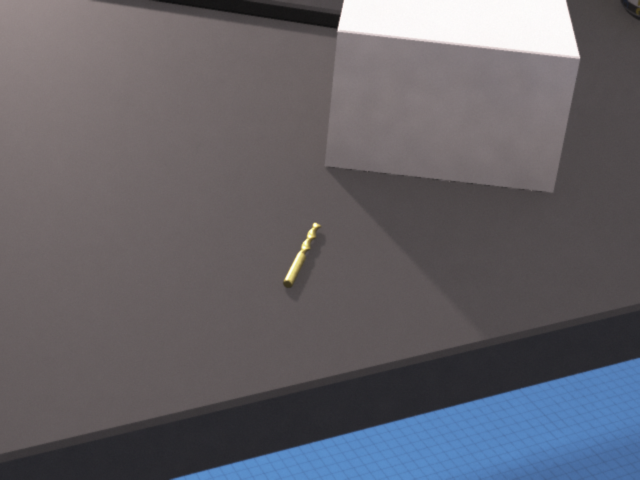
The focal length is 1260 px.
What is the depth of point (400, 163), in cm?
60.7
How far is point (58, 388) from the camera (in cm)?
44.5
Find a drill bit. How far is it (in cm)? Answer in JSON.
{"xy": [300, 258], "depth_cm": 52.8}
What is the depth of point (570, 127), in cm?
67.8
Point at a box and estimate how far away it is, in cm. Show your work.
Pixel: (453, 90)
Endpoints: (334, 70), (571, 98)
Apparent size = sqrt((571 - 334)^2 + (98 - 70)^2) = 239 px
Physical size: about 11.1 cm
Depth = focal length * physical size / apparent size = 1260 * 11.1 / 239 = 58.5 cm
